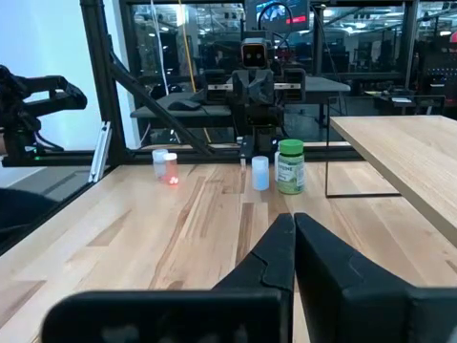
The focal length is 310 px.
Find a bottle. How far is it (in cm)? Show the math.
Pixel: (292, 181)
Opposite edges: (291, 139), (291, 193)
Apparent size = 193 - 139 = 54 px
Actual size ≈ 9.9 cm
Distance = focal length × actual size / apparent size = 310 × 9.9 / 54 = 56.8 cm
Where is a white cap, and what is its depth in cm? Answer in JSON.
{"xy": [158, 153], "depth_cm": 63.6}
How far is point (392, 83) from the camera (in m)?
3.41
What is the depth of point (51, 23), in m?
2.94
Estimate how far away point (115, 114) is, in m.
0.71
